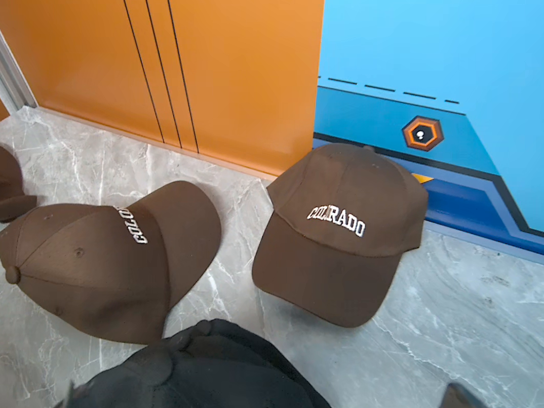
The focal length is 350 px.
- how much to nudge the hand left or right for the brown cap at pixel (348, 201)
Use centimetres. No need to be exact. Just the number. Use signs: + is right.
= 9
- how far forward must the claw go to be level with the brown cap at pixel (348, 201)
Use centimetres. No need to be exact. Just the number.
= 29
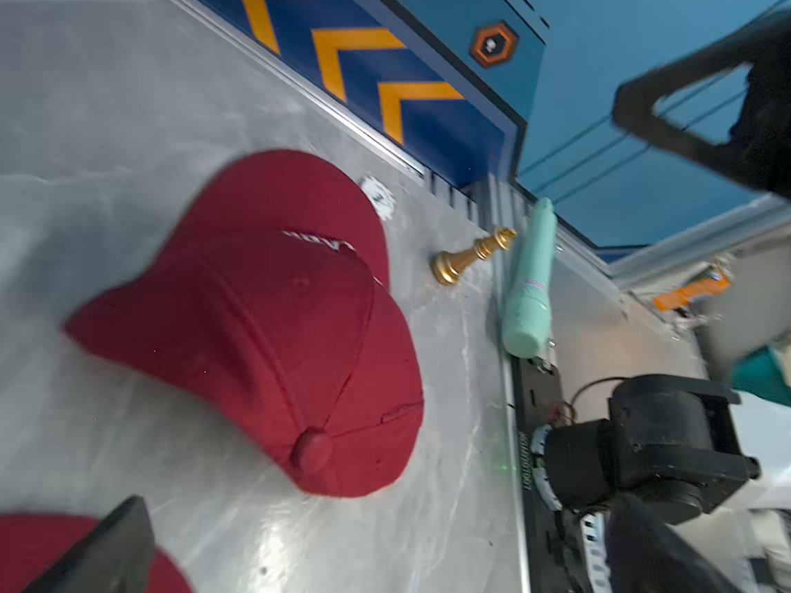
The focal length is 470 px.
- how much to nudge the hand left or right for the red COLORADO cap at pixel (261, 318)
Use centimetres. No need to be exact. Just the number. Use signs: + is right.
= -5
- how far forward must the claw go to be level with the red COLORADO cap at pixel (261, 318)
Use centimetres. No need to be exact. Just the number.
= 9
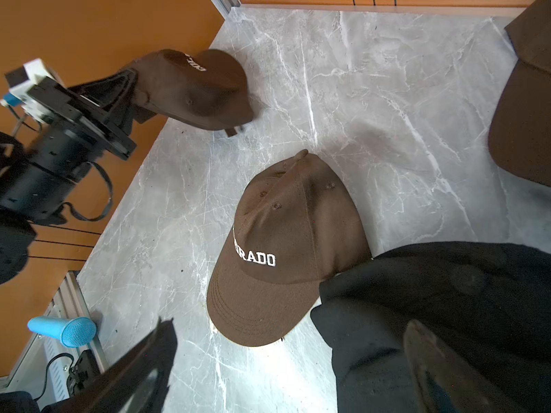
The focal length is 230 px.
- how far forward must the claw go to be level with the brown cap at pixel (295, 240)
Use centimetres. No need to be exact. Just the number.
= 15
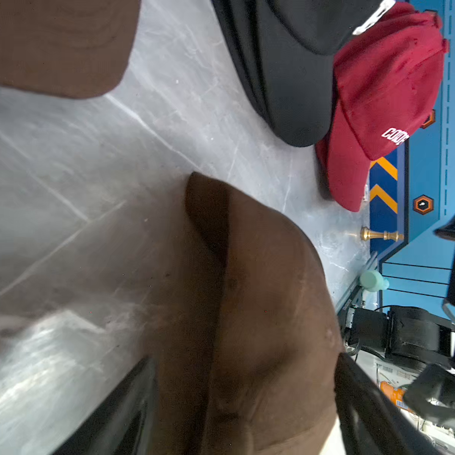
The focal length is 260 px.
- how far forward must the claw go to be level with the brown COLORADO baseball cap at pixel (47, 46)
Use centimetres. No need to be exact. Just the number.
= 4
